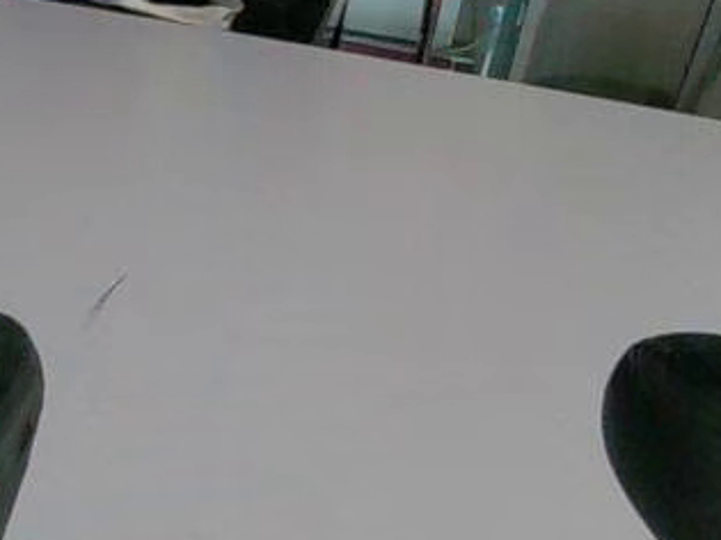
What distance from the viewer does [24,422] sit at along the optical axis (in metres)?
0.094

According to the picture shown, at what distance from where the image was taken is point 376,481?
215mm

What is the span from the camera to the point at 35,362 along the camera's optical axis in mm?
97

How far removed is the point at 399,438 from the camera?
0.235 metres

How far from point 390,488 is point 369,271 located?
12.9cm

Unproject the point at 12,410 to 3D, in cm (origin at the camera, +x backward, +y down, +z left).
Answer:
(-9.0, 1.4, 3.5)

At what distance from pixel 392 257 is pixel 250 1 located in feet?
2.197

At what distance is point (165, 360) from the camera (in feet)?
0.813

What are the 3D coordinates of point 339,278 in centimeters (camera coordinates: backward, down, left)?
(-32.2, 0.3, 0.7)

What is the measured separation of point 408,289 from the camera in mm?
325

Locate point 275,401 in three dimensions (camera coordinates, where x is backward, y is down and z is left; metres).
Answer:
(-0.239, 0.034, 0.022)

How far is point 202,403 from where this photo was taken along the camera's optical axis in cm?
23.1

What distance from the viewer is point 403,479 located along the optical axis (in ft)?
0.717

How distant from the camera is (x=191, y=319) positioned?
0.271 meters
